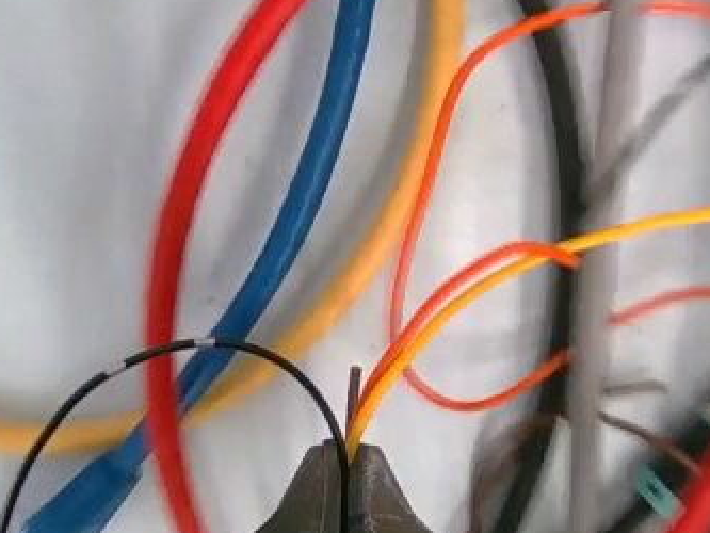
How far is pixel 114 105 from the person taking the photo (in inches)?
6.30

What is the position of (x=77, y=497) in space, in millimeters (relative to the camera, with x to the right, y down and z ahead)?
(-56, 47, 164)

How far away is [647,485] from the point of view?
178 millimetres

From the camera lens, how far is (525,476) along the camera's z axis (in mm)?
175

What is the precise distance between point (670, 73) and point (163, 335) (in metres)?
0.110

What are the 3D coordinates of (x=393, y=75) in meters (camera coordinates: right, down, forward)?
(0.007, -0.036, 0.163)

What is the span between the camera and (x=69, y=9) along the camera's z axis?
15.6 cm

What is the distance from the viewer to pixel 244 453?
175 millimetres

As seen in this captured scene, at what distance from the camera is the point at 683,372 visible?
177 mm

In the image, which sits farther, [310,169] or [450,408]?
[450,408]

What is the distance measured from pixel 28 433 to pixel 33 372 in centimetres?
1.3

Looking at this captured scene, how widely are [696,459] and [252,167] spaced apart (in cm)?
11.1

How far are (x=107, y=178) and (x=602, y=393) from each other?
110 mm

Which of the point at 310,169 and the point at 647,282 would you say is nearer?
the point at 310,169

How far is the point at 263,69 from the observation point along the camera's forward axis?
16.0 centimetres

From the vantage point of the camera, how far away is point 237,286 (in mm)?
167

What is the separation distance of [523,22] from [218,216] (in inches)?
2.68

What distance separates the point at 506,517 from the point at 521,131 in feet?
0.267

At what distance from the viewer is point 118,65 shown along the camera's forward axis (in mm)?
159

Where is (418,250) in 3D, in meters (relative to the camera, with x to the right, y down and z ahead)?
(0.013, -0.003, 0.170)
